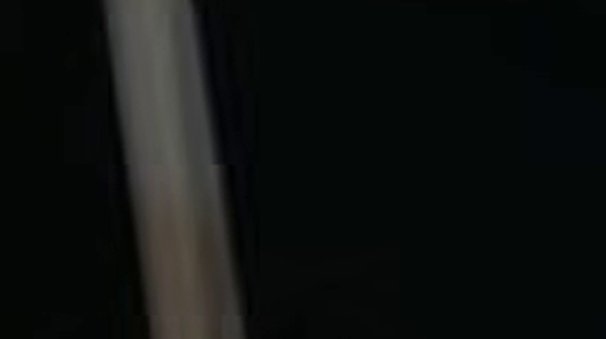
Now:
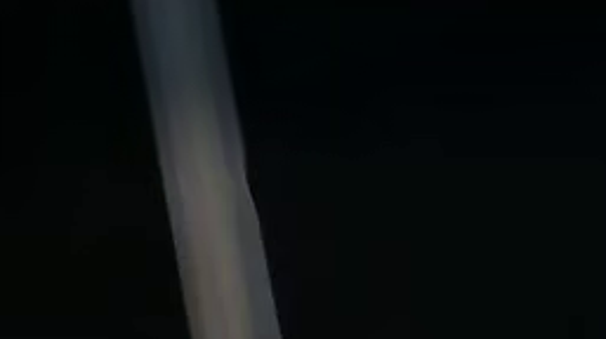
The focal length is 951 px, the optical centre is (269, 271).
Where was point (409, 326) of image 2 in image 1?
[328, 128]
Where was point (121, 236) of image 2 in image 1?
[56, 31]
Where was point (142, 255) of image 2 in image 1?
[75, 49]
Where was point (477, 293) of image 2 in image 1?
[397, 99]
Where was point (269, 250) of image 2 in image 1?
[197, 50]
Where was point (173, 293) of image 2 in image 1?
[103, 87]
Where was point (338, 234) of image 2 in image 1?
[263, 35]
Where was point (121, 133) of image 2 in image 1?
out of view
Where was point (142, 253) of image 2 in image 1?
[75, 47]
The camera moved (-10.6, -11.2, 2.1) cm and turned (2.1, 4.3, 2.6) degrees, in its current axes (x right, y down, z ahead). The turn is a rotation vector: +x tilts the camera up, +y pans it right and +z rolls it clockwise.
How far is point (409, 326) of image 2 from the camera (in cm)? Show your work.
Same point in image 1: (328, 128)
Lens distortion: small
With the camera's turn undone = (328, 128) rotated by (-2.1, -4.3, -2.6) degrees = (251, 163)
Parallax in y = 163 − 326 = -163 px
Pixels from centre = 163 − 271 = -108 px
Depth = (focal length × move down − pixels from centre × move ahead) / parallax = (951 × (-11.2) − (-108) × 2.1) / (-163) = (-10651.2 − (-226.8)) / (-163) = -10424.4 / (-163) = 64.0 cm
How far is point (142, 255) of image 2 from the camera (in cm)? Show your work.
Same point in image 1: (75, 49)
Lens distortion: small
With the camera's turn undone = (75, 49) rotated by (-2.1, -4.3, -2.6) degrees = (-8, 92)
Parallax in y = 92 − 255 = -163 px
Pixels from centre = 92 − 271 = -179 px
Depth = (focal length × move down − pixels from centre × move ahead) / parallax = (951 × (-11.2) − (-179) × 2.1) / (-163) = (-10651.2 − (-375.9)) / (-163) = -10275.3 / (-163) = 63.0 cm
